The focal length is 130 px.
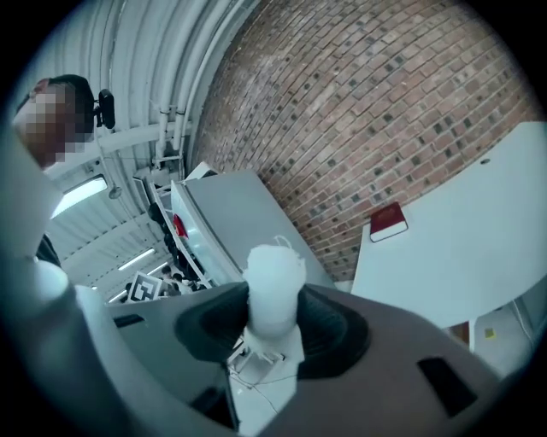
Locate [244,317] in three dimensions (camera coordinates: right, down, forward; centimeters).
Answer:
(-2.5, 8.0, 8.8)

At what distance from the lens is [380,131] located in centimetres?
43.4

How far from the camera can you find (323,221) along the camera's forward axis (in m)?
0.830

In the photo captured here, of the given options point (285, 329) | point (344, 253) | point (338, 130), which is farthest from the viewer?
point (344, 253)

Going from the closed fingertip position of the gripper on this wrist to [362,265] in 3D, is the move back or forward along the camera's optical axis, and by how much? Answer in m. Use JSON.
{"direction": "forward", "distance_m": 0.307}

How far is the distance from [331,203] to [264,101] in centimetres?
82.5

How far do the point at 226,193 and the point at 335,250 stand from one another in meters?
0.822

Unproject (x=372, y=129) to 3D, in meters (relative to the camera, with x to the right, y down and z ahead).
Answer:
(0.468, -0.432, 0.454)

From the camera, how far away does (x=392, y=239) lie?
398mm

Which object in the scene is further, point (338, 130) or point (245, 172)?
point (245, 172)

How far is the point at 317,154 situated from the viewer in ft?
2.218

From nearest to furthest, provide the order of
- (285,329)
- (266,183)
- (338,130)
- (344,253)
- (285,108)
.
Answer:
1. (285,329)
2. (338,130)
3. (285,108)
4. (344,253)
5. (266,183)

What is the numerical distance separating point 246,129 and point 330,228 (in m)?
0.977

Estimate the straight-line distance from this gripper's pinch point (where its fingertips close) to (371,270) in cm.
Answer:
44.4

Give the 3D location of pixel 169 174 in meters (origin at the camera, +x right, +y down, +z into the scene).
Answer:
(-1.597, -0.674, 1.570)

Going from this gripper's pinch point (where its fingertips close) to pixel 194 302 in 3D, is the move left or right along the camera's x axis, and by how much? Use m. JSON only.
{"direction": "left", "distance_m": 0.035}

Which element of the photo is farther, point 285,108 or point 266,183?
point 266,183

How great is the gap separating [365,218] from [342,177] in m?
0.268

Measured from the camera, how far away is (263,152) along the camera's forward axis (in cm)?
88.6

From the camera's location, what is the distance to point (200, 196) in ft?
1.939

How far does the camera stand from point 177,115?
92.0 cm

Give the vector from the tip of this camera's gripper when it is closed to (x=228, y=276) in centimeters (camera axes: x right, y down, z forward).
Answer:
(-20.8, 21.4, 44.2)

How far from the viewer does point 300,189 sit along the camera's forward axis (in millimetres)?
836

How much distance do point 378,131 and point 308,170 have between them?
0.434 m

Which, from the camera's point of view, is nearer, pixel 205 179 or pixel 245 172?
pixel 205 179

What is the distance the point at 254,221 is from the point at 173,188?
47.0cm

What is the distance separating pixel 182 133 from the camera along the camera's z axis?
3.726ft
